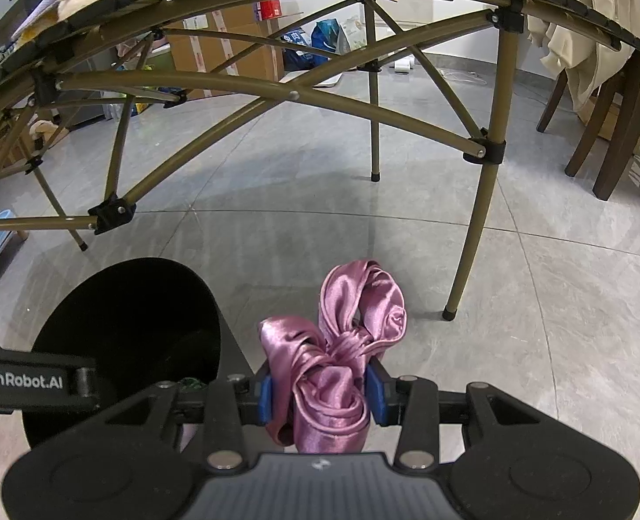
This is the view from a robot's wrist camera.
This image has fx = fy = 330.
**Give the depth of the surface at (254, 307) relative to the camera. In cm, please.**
57.6 cm or so.

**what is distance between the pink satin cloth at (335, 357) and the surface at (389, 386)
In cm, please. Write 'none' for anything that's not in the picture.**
Roughly 3.4 cm.

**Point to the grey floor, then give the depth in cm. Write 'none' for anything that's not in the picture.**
(519, 304), 52.9 cm

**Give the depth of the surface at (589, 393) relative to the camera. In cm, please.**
Roughly 38.8 cm from the viewpoint.

